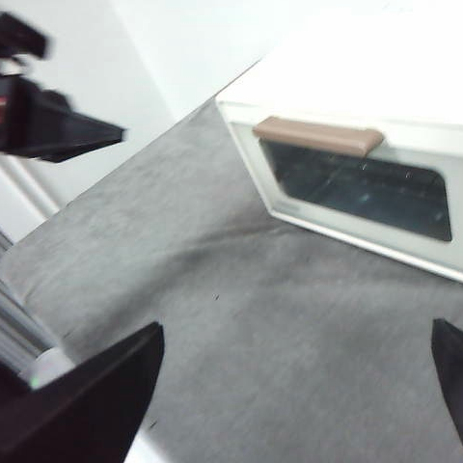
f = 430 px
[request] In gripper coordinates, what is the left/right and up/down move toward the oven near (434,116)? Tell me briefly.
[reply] Move the gripper 0.099 metres right and 0.035 metres up.
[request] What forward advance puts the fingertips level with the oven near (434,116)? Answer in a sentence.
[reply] Moving straight along its axis, the tool tip reaches the level of the oven near (434,116) after 0.221 metres.
